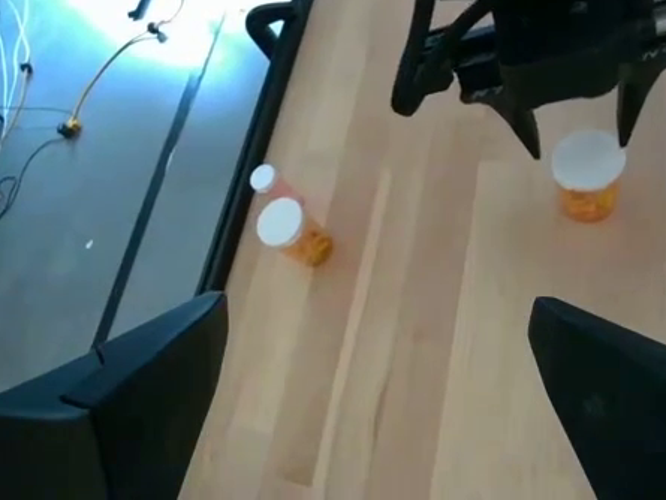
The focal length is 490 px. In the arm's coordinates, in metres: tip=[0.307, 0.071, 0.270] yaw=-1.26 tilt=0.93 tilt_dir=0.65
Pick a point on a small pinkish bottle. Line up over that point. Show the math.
Small pinkish bottle: at (267, 183)
Where the gripper would land: (522, 442)
Error right in the picture ≈ -0.177 m
Error up in the picture ≈ 0.224 m
Picture right, in the arm's axes = (cos(yaw), sin(yaw)) = (cos(-1.26), sin(-1.26)) = (0.306, -0.952)
Picture up, in the arm's axes = (-sin(yaw), cos(yaw)) = (0.952, 0.306)
Move = error right × picture right + error up × picture up = -0.177 × (0.306, -0.952) + 0.224 × (0.952, 0.306) = (0.159, 0.237) m
Target = tip + move = (0.307, 0.071) + (0.159, 0.237) = (0.466, 0.308) m
Length of the move = √(0.159² + 0.237²) = 0.285 m
Lined up already (within 0.02 m)? 0.285 ≥ 0.02, so no
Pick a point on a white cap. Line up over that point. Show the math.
White cap: at (590, 154)
Where the gripper would land: (522, 442)
Error right in the picture ≈ 0.082 m
Error up in the picture ≈ 0.168 m
Picture right, in the arm's axes = (cos(yaw), sin(yaw)) = (cos(-1.26), sin(-1.26)) = (0.306, -0.952)
Picture up, in the arm's axes = (-sin(yaw), cos(yaw)) = (0.952, 0.306)
Move = error right × picture right + error up × picture up = 0.082 × (0.306, -0.952) + 0.168 × (0.952, 0.306) = (0.185, -0.027) m
Target = tip + move = (0.307, 0.071) + (0.185, -0.027) = (0.492, 0.044) m
Length of the move = √(0.185² + (-0.027)²) = 0.187 m
Lined up already (within 0.02 m)? 0.187 ≥ 0.02, so no
